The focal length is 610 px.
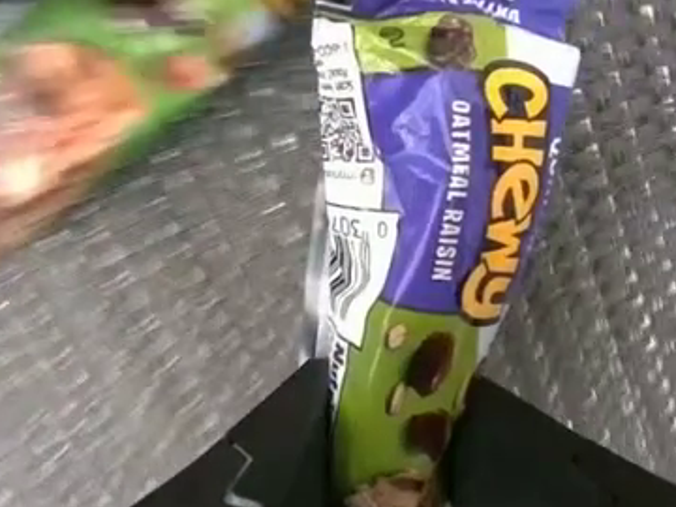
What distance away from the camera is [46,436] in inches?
5.16

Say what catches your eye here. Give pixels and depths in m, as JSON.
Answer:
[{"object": "purple oatmeal raisin bar", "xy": [447, 216], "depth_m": 0.075}]

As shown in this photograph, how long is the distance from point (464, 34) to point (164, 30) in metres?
0.041

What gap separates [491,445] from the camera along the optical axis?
0.078 metres

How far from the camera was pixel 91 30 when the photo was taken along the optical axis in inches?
3.30

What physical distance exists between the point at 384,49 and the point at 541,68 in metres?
0.019

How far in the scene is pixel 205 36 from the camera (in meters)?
0.086

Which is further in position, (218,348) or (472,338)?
(218,348)

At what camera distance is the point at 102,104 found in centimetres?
8.9

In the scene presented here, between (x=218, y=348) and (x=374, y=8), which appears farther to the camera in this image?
(x=218, y=348)

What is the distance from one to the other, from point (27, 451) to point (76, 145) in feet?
0.259

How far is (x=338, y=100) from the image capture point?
0.077 meters

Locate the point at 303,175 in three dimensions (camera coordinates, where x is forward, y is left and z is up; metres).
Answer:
(0.112, 0.006, 0.014)

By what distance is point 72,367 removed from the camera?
0.412 feet

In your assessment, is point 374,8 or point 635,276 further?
point 635,276

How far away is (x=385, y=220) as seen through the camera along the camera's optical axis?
7.6cm

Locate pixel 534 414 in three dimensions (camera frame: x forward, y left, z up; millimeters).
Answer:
(81, -26, -22)
